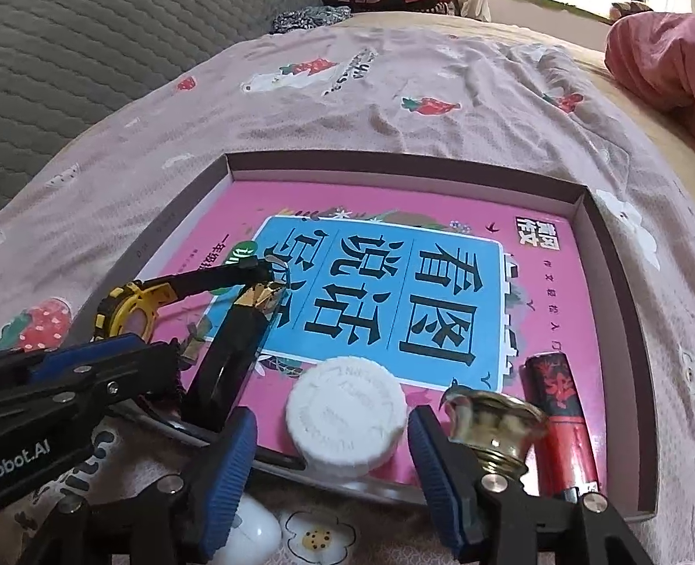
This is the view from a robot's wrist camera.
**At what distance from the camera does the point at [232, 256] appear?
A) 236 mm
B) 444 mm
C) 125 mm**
A)

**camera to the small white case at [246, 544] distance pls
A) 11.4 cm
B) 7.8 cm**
A)

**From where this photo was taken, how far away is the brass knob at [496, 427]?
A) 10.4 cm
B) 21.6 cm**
A)

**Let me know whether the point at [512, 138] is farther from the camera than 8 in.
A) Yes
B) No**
A)

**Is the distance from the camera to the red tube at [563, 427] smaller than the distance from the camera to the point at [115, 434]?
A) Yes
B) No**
A)

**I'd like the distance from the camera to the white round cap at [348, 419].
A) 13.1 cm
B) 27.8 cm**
A)

